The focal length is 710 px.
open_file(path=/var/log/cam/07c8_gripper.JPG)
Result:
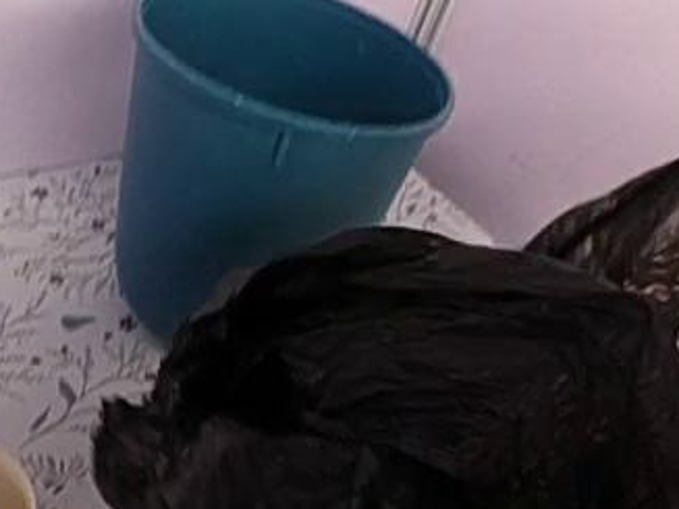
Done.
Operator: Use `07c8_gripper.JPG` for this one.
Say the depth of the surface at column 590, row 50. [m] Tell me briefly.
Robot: 0.799 m.
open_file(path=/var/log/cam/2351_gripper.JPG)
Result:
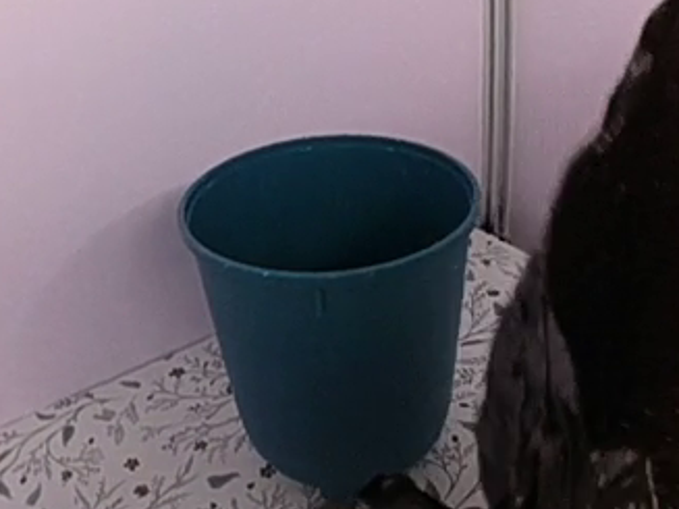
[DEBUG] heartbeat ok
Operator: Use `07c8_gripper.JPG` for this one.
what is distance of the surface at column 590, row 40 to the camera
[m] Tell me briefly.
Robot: Close to 0.796 m.
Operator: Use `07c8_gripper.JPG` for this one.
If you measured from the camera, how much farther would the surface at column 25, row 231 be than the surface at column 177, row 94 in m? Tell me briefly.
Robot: 0.223 m behind.
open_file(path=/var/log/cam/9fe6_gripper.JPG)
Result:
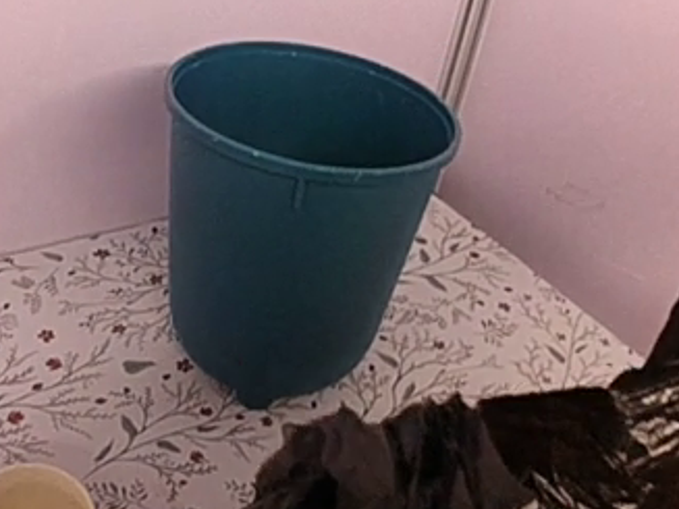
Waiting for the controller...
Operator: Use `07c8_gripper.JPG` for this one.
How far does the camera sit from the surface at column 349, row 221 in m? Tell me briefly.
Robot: 0.493 m, roughly.
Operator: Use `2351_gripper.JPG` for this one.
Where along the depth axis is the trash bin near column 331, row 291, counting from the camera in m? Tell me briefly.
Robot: I'd say 0.478 m.
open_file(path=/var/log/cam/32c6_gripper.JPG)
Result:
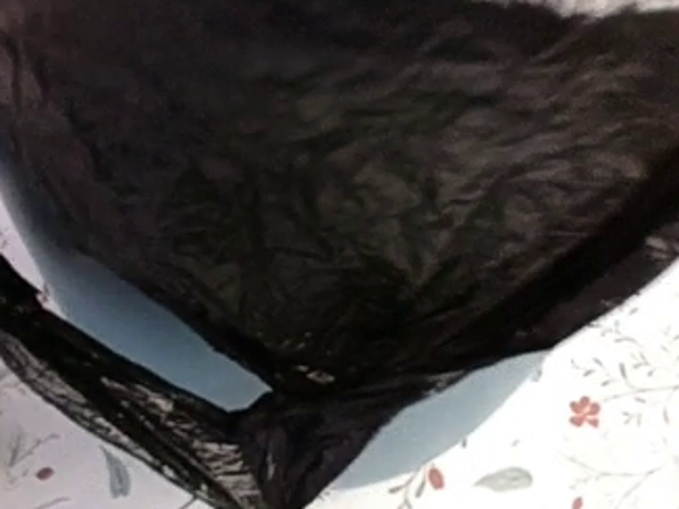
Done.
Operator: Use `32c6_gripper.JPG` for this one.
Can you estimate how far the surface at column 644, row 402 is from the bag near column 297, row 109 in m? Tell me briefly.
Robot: The distance is about 0.328 m.
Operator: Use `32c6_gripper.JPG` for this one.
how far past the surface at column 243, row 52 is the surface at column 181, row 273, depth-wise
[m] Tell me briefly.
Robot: It's 0.034 m deeper.
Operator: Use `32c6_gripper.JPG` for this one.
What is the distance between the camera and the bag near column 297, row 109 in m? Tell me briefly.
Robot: I'd estimate 0.076 m.
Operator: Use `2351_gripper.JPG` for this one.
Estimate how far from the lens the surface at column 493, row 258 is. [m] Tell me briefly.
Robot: 0.975 m from the camera.
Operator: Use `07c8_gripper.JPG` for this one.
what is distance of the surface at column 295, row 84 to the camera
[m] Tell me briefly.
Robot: Approximately 0.631 m.
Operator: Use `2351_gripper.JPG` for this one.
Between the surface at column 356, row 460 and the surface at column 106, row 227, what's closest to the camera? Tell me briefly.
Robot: The surface at column 356, row 460, it seems.
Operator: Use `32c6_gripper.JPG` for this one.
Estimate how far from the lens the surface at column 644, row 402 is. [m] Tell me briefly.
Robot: About 0.344 m from the camera.
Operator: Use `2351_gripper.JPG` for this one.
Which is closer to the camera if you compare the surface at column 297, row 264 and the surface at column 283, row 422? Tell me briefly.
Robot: Going with the surface at column 283, row 422.
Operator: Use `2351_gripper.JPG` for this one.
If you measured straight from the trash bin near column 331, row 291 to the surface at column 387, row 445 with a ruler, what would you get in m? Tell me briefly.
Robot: About 0.187 m.
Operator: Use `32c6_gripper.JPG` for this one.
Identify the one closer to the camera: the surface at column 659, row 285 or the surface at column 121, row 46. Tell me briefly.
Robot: The surface at column 121, row 46 is closest.
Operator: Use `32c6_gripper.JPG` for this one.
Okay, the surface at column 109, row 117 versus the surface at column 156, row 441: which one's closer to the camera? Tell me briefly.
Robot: The surface at column 109, row 117 is nearer the lens.
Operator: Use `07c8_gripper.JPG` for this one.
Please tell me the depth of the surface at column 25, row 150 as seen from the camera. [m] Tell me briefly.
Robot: Roughly 0.688 m.
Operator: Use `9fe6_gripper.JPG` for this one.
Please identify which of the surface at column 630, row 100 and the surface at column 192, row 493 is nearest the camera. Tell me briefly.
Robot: Going with the surface at column 192, row 493.
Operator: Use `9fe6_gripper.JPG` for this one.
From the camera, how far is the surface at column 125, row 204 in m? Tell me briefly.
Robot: 0.805 m.
